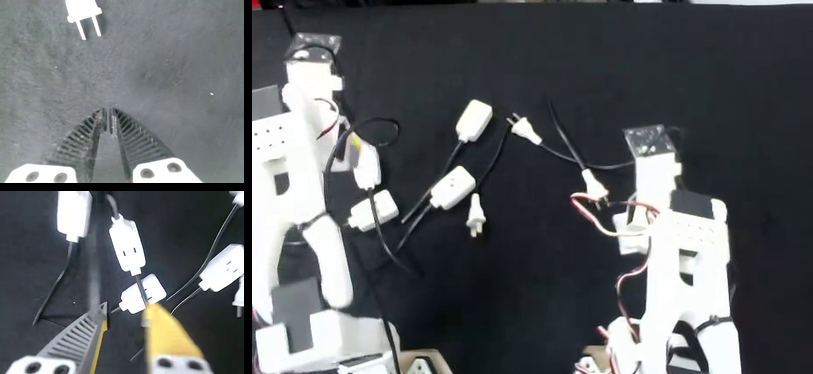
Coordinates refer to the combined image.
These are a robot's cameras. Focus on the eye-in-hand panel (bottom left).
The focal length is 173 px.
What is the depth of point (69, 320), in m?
0.245
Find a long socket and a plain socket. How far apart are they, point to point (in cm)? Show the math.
Long socket: at (127, 248), depth ≈ 18.7 cm
Plain socket: at (73, 213), depth ≈ 18.4 cm
Offset across the image ≈ 6.8 cm
Depth offset = 18.7 - 18.4 = 0.3 cm
Straight-line distance = √(offset across the image² + depth offset²) = √(6.8² + 0.3²) = 6.8 cm
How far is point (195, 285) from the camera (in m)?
0.218
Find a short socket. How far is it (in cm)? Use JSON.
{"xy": [145, 293], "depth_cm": 20.1}
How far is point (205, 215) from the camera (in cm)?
19.6
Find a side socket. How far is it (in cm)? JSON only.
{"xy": [223, 269], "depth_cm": 19.0}
